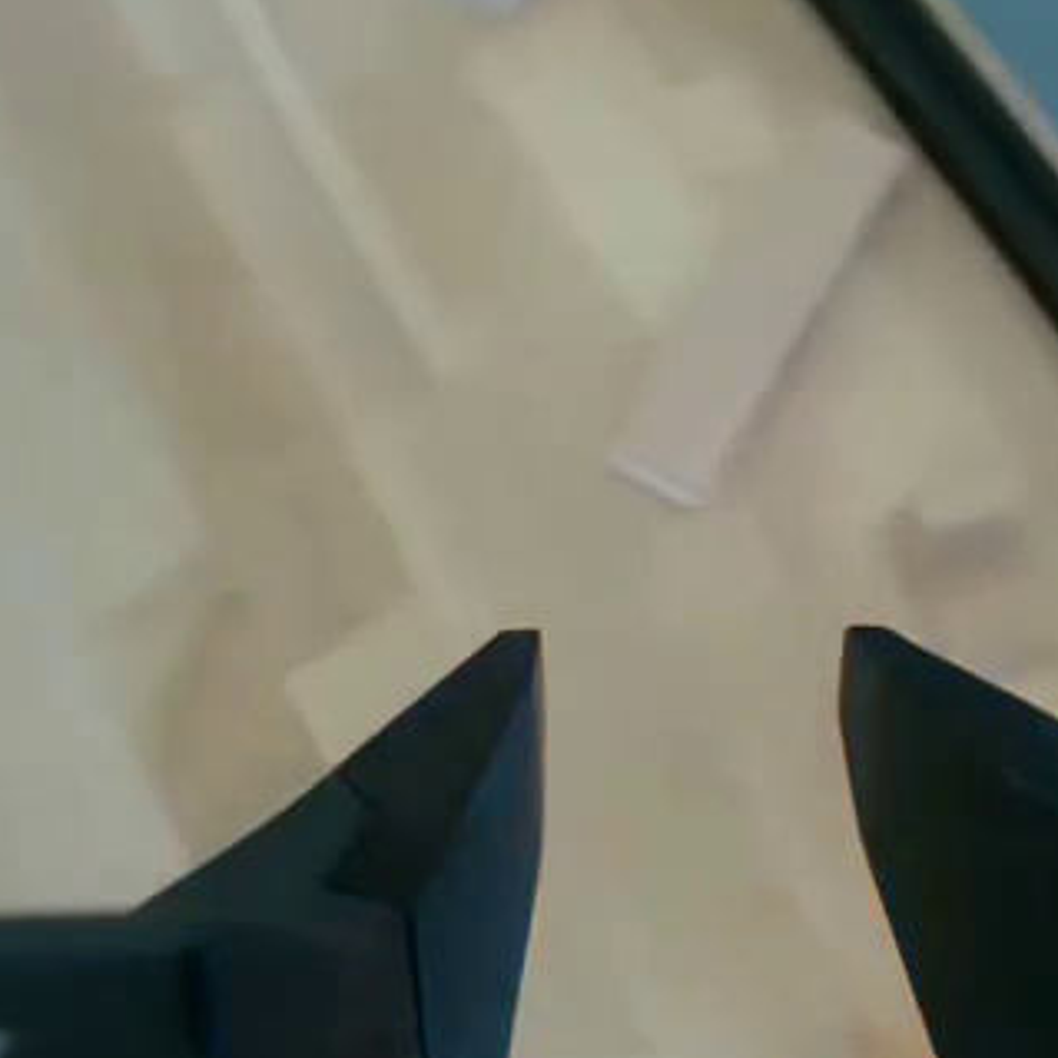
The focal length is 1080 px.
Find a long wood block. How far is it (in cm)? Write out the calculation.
Position in the image: (754, 363)
Edge pixels: (644, 489), (866, 131)
Apparent size = √((866 - 644)² + (489 - 131)²) = 421 px
True size ≈ 12.5 cm
Depth = focal length · true size / apparent size = 1080 · 12.5 / 421 = 32.1 cm
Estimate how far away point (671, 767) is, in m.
0.30
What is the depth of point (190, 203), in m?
0.35
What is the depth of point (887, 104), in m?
0.33
